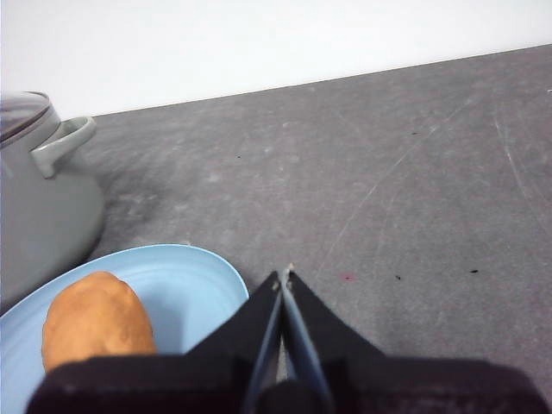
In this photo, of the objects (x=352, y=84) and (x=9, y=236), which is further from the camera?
(x=352, y=84)

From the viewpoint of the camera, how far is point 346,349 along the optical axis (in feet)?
0.268

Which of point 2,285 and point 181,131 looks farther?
point 181,131

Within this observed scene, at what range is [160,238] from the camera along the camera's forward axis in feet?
1.269

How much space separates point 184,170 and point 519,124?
15.88 inches

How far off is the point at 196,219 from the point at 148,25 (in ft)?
1.514

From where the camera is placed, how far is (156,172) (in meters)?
0.517

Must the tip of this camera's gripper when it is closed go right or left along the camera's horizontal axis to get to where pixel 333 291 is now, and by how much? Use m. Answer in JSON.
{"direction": "right", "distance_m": 0.037}

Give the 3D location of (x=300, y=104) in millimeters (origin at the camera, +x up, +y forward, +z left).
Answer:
(164, 630, -29)

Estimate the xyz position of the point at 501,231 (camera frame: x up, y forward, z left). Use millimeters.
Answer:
(-20, 305, -170)

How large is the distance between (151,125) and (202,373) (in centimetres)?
68.0

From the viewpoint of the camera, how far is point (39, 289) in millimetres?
308

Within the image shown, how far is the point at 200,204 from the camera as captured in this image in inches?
16.83

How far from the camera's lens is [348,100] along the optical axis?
605mm

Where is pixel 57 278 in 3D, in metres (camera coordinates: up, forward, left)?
(-0.059, 0.316, 0.183)

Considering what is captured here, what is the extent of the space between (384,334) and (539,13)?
645 millimetres

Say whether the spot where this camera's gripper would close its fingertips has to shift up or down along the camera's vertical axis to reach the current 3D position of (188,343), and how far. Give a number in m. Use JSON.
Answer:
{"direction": "down", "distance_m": 0.069}

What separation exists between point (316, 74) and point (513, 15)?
1.084 ft

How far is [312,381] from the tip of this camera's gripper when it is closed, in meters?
0.054

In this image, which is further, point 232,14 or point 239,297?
point 232,14

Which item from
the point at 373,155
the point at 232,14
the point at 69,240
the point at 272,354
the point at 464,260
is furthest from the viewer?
the point at 232,14

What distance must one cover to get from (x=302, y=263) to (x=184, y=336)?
0.106m

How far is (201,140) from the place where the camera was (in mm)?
583

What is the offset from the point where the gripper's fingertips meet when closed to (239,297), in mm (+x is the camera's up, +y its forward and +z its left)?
(-41, 149, 32)

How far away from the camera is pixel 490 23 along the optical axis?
64.0 centimetres

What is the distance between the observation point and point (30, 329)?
0.295 m

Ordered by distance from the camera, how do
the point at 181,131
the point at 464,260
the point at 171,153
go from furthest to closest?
1. the point at 181,131
2. the point at 171,153
3. the point at 464,260
